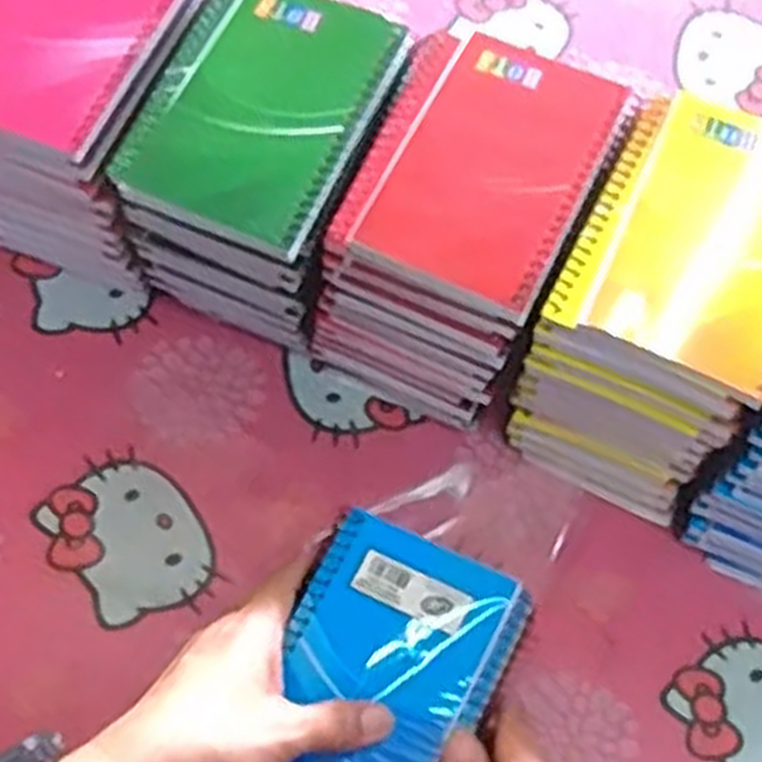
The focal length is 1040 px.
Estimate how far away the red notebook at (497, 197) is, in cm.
46.1
